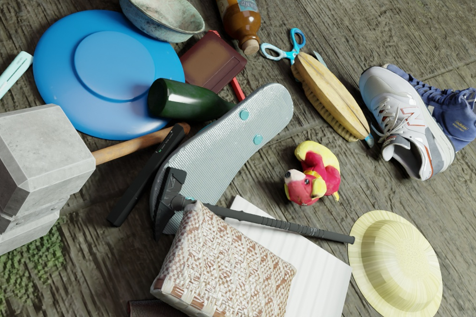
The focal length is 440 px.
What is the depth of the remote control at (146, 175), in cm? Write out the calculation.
Edge pixels: (182, 126), (111, 224)
True size across the line of sight ≈ 15.6 cm
Apparent size = √((182 - 111)² + (224 - 126)²) = 121 px
Distance = focal length · true size / apparent size = 440 · 15.6 / 121 = 56.7 cm
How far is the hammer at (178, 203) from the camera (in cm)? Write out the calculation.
Edge pixels: (154, 231), (354, 237)
True size across the line of sight ≈ 28.1 cm
Apparent size = √((354 - 154)² + (237 - 231)²) = 200 px
Distance = focal length · true size / apparent size = 440 · 28.1 / 200 = 61.8 cm
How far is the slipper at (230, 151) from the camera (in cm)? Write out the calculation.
Edge pixels: (152, 220), (285, 87)
True size across the line of sight ≈ 26.2 cm
Apparent size = √((285 - 152)² + (220 - 87)²) = 188 px
Distance = focal length · true size / apparent size = 440 · 26.2 / 188 = 61.3 cm
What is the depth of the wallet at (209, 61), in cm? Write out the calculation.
Edge pixels: (186, 82), (227, 43)
True size across the line of sight ≈ 9.5 cm
Apparent size = √((227 - 186)² + (82 - 43)²) = 57 px
Distance = focal length · true size / apparent size = 440 · 9.5 / 57 = 73.3 cm
